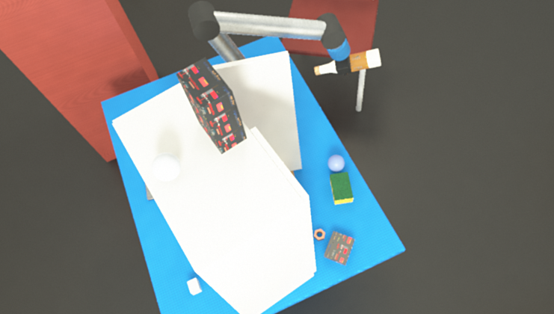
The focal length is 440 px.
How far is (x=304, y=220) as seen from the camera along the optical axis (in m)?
0.931

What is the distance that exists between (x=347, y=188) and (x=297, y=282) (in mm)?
350

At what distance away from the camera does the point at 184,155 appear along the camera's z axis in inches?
36.60

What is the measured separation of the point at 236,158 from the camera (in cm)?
91.3

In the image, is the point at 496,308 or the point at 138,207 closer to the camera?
the point at 138,207

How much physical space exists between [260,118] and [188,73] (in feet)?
1.439

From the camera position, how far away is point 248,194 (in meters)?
0.872

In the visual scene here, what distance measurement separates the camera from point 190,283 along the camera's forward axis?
53.86 inches

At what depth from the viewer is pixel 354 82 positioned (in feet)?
8.467

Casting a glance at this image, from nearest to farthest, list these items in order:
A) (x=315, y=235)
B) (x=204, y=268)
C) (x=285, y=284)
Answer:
(x=204, y=268) → (x=285, y=284) → (x=315, y=235)

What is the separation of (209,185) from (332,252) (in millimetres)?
619

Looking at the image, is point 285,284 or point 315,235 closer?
point 285,284

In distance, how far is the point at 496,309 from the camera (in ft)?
6.333

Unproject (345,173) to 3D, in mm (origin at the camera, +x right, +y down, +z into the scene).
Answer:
(230, 54, 1483)

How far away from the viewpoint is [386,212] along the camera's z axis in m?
2.188

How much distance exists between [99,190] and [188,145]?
5.507 ft

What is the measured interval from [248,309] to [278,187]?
0.507 metres

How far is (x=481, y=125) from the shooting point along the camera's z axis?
2.364m

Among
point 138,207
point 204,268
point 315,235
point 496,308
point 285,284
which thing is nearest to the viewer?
point 204,268

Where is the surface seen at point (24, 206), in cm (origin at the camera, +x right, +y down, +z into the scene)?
(-136.4, 26.8, 241.4)

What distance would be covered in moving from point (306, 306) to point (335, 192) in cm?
79.8

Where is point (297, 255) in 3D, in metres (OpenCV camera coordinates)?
(0.052, 0.243, 1.100)

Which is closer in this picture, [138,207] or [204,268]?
[204,268]
